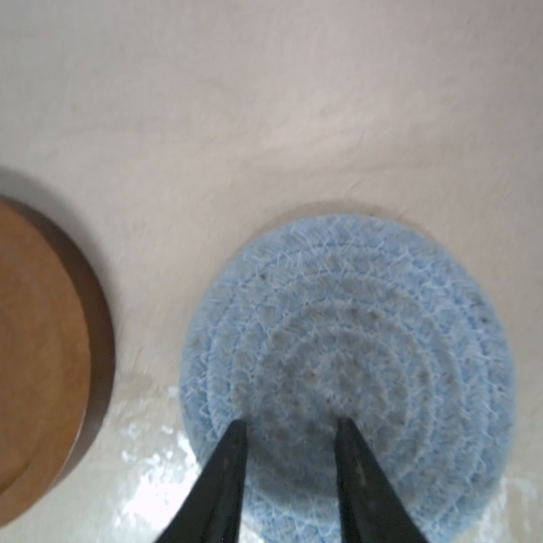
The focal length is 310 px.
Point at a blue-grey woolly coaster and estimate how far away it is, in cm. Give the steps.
Position in the image: (343, 319)
Endpoints: (181, 380), (514, 377)
Apparent size = sqrt((514 - 181)^2 + (380 - 377)^2) = 333 px
Physical size ≈ 11.1 cm
Depth = focal length * physical size / apparent size = 310 * 11.1 / 333 = 10.3 cm
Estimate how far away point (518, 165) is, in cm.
9.9
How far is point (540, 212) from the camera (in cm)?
9.9
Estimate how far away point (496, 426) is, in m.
0.101
